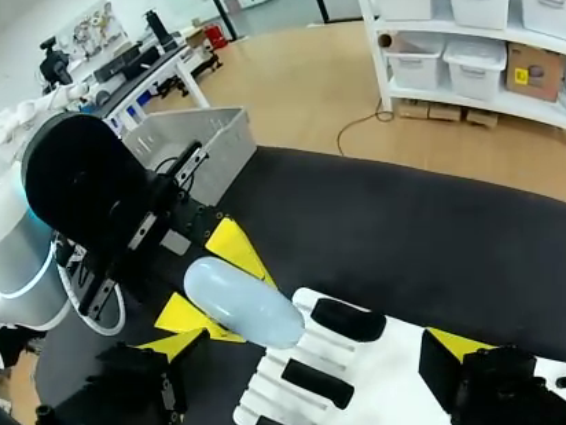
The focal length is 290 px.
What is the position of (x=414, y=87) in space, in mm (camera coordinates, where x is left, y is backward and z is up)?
(-682, -1356, 694)

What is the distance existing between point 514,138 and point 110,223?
1638 mm

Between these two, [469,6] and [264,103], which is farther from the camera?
[264,103]

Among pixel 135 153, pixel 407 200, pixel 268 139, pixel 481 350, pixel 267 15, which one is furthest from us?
pixel 267 15

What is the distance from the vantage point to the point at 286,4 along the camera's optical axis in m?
3.01

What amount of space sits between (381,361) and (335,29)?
333.5 centimetres

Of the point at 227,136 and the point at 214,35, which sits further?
the point at 214,35

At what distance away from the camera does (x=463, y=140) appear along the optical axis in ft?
4.03

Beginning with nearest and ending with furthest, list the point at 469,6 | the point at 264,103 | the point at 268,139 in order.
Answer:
the point at 469,6
the point at 268,139
the point at 264,103

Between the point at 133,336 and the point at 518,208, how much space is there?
51.7 centimetres

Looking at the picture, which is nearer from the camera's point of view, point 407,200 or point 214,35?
point 407,200

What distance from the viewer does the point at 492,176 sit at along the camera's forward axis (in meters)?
1.05

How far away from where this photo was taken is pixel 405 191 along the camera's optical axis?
31.7 cm

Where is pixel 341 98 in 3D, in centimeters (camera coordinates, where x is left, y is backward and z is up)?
(-36.9, -181.7, 77.0)

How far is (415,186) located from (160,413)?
0.33 metres

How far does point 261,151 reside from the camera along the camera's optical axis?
46.6 centimetres

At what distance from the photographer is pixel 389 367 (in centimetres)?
20.8

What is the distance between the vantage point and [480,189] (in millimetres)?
277

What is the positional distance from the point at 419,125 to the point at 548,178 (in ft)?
2.45

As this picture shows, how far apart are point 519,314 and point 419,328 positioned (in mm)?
101

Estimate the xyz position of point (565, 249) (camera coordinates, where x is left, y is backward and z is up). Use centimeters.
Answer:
(-28.8, -19.2, -3.3)

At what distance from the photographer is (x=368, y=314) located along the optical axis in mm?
220

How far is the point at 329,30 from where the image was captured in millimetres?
2754
